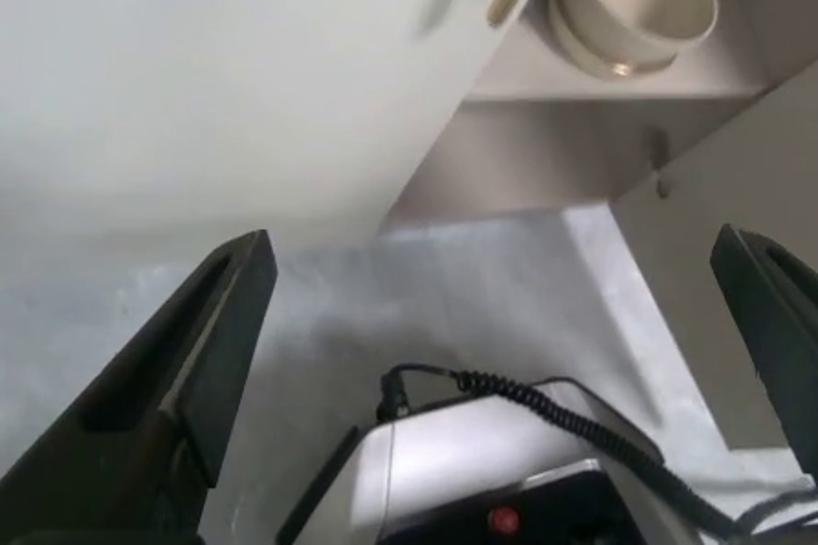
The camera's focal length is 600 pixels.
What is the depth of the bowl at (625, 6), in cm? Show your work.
Physical span ≈ 14.7 cm
Endpoints: (552, 6), (718, 6)
Span in the image = 718 - 552 = 166 px
Distance = focal length × physical span / span in the image = 600 × 14.7 / 166 = 53.1 cm
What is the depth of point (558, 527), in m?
0.574
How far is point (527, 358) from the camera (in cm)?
89.2
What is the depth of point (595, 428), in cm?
62.1
